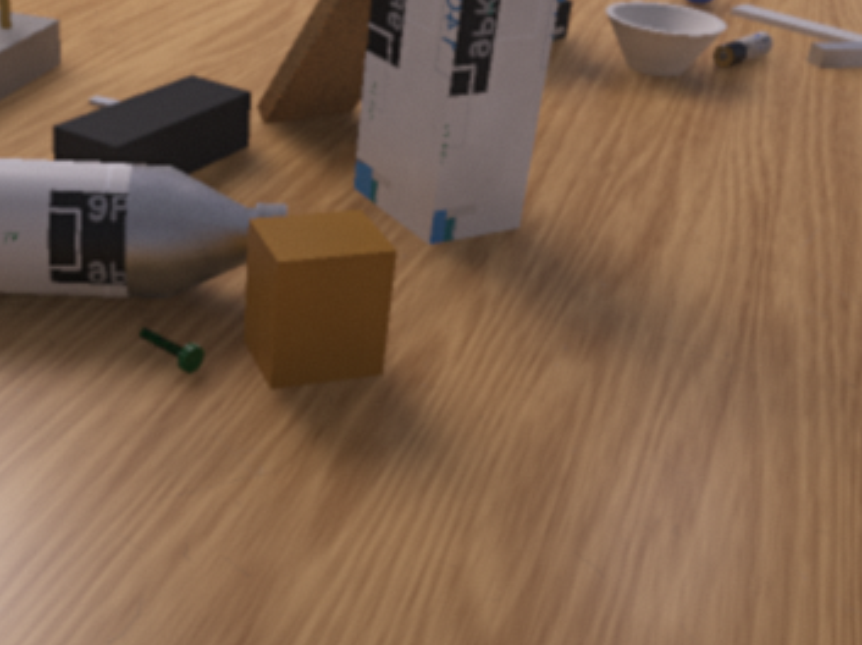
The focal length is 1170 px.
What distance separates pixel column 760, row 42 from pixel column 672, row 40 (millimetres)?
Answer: about 126 mm
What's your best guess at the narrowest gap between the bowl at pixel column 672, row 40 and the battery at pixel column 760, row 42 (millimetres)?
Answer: about 20 mm
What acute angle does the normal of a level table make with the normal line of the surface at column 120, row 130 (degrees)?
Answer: about 2°
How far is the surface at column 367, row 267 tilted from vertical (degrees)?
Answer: about 1°
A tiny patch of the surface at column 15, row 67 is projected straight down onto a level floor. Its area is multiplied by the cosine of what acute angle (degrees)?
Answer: about 90°
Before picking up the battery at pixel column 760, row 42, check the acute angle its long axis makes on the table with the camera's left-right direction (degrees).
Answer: about 50°
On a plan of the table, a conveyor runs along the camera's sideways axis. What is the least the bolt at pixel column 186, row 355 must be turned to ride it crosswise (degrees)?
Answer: about 59°
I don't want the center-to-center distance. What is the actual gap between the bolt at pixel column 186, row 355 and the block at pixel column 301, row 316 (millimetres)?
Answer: about 22 mm
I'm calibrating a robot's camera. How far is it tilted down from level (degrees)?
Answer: about 29°
